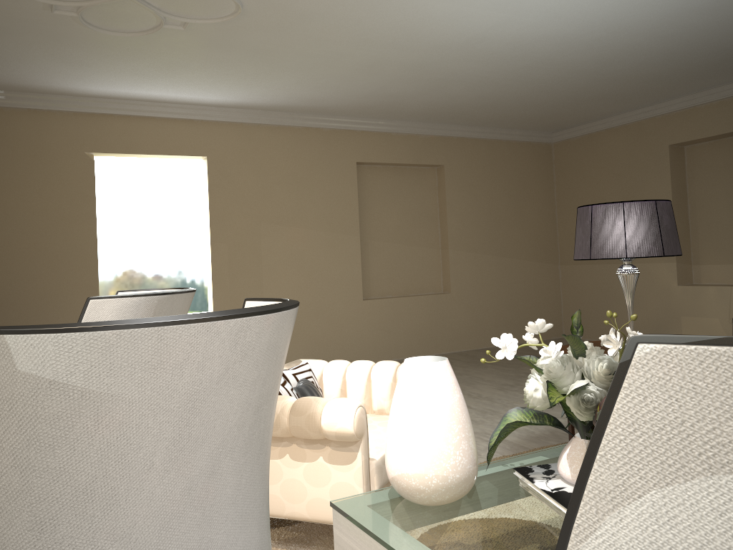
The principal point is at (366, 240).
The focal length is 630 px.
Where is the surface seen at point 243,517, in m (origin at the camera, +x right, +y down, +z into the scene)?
(-0.13, 0.29, 0.67)

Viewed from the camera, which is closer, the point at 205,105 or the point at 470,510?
the point at 205,105

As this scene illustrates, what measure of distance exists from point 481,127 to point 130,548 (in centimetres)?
659

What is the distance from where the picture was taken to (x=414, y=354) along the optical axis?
6319mm

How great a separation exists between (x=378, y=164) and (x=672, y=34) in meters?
2.94

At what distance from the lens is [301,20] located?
143 inches

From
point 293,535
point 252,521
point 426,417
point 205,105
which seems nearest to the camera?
point 252,521

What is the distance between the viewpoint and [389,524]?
648 centimetres

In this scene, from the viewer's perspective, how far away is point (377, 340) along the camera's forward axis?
6.13m

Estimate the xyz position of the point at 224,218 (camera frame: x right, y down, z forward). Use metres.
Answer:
(-1.23, -0.20, 5.49)

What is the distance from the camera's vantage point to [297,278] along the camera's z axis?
5.77 meters

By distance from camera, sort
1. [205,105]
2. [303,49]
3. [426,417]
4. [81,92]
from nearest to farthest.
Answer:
[426,417], [303,49], [81,92], [205,105]

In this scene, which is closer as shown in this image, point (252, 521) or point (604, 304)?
point (252, 521)

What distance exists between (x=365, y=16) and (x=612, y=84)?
2688mm

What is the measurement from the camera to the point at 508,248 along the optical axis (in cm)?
695

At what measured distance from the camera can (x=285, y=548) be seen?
2157 millimetres

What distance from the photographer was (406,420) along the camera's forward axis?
1691 millimetres

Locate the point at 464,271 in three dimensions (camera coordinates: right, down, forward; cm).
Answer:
(103, 32, 666)

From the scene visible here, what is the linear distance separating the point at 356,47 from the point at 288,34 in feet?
1.65

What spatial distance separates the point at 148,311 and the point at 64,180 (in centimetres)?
418

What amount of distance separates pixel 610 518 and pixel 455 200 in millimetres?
6422

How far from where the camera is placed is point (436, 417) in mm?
1670

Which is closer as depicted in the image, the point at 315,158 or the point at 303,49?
the point at 303,49
